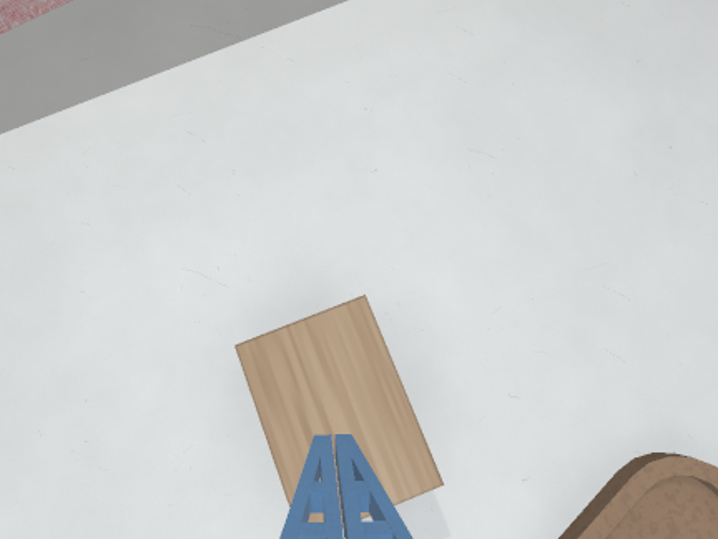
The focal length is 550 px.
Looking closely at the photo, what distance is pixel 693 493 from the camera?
0.848ft

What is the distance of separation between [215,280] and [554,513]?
0.179m

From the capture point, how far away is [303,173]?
271 millimetres

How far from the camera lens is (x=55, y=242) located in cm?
25.4

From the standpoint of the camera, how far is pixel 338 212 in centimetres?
26.9

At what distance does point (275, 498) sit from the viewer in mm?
245

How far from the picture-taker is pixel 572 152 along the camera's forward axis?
286 millimetres

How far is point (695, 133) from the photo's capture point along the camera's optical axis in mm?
293

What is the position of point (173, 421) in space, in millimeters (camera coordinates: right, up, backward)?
(-84, -68, -246)

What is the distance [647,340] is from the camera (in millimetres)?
272

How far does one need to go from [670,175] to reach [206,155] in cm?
23.1

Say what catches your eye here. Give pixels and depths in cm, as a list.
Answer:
- block (336, 395): 19.9 cm

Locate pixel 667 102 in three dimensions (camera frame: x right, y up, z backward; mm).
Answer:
(156, 87, -295)
